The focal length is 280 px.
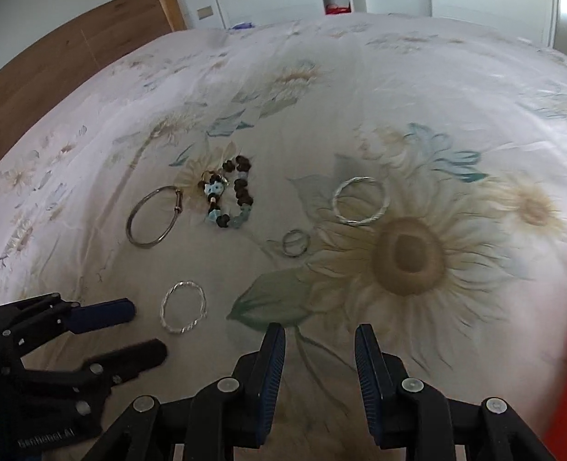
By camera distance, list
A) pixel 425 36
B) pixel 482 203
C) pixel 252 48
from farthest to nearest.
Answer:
pixel 252 48, pixel 425 36, pixel 482 203

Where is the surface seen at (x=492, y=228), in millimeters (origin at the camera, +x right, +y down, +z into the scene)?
(132, -5, 146)

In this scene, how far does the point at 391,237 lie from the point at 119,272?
0.23 metres

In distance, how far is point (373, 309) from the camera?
5.73 inches

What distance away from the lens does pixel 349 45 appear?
18.10 inches

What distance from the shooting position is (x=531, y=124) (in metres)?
0.20

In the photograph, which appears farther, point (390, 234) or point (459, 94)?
point (459, 94)

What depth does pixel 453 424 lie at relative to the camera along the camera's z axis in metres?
0.05

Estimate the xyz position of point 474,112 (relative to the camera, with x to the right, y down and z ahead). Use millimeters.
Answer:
(188, -128, 223)

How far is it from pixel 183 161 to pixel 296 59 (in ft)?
0.95

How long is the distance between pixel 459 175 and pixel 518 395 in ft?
0.49

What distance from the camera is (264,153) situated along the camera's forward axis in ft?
0.82

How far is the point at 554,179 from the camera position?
15.1 centimetres

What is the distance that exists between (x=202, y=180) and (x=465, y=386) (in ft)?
0.86

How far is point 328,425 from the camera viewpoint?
4.43 inches

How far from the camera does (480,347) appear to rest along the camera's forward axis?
11.2 cm

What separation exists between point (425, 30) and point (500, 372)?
2.622 feet

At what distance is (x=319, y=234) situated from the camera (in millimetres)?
188

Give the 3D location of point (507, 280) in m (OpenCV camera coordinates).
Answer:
(0.131, 0.026, 0.126)

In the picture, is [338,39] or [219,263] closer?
[219,263]

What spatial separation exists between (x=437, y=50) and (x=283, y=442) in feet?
1.96

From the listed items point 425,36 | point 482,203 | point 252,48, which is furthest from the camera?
point 252,48

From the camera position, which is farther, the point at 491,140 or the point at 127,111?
the point at 127,111
